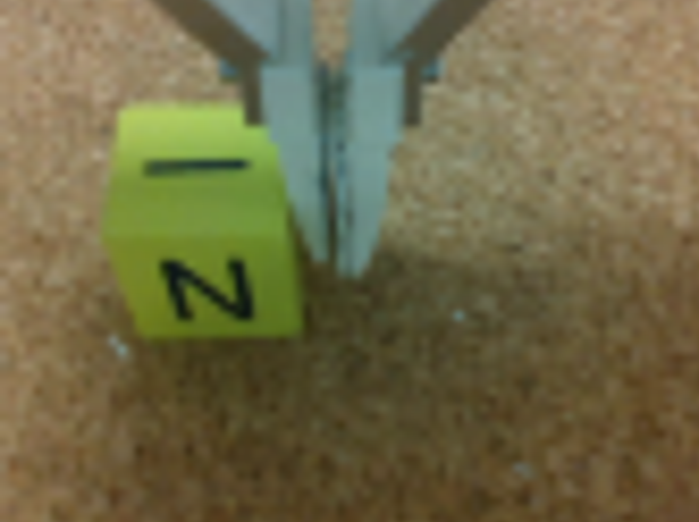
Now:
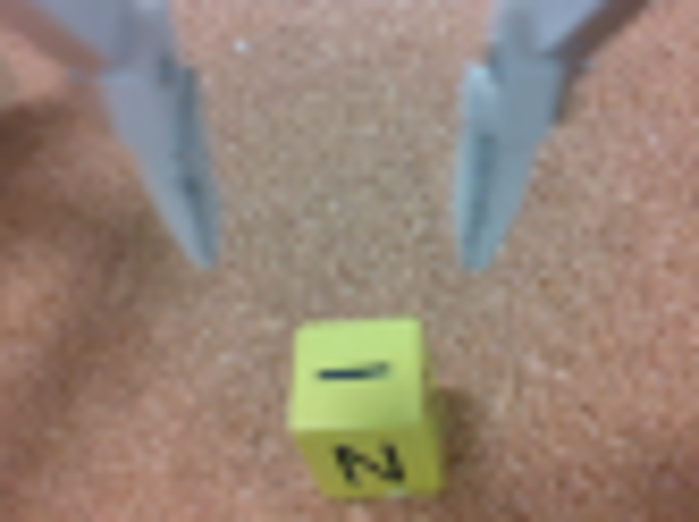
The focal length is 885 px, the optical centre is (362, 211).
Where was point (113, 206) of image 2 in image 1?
out of view
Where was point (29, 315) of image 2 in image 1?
out of view
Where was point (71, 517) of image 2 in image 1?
out of view
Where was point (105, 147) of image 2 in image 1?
out of view
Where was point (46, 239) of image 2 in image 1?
out of view
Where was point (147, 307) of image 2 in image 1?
out of view
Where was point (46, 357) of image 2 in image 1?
out of view
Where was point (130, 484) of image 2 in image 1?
out of view
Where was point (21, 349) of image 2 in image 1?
out of view
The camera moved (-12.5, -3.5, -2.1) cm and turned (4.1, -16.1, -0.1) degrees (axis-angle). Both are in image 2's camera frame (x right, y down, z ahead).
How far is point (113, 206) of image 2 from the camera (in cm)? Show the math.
In image 1: out of view, so can't triangulate
Estimated depth ~ 34.9 cm
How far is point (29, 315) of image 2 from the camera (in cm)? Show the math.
In image 1: out of view, so can't triangulate
Estimated depth ~ 31.7 cm
